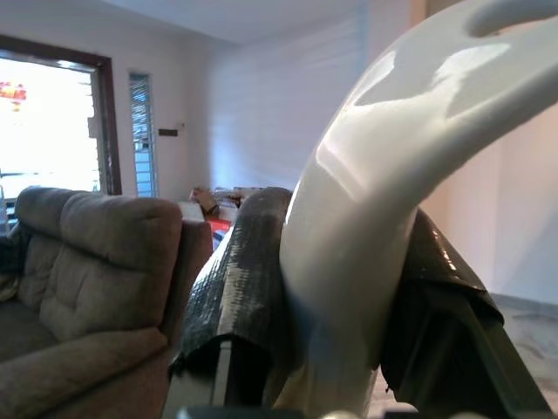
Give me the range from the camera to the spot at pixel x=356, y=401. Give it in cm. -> 7.1 centimeters.
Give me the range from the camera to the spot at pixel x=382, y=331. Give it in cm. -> 6.5 centimeters.
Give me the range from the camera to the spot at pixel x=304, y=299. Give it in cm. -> 5.9 centimeters.
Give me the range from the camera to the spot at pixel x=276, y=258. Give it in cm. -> 6.2 centimeters.
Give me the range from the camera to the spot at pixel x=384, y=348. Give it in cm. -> 6.8 centimeters.
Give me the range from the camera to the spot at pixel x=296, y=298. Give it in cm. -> 5.9 centimeters.
